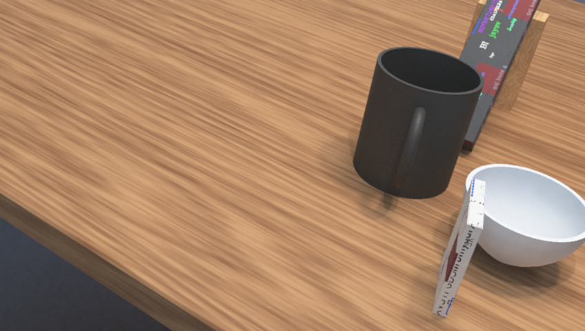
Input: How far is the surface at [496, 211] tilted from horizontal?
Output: approx. 48 deg
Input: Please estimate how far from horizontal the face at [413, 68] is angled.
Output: approx. 90 deg
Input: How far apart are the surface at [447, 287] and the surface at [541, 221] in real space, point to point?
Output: approx. 5.6 inches
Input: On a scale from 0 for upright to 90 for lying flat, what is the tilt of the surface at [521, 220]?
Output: approx. 42 deg
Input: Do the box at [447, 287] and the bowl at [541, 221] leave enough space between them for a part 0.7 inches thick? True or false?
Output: false
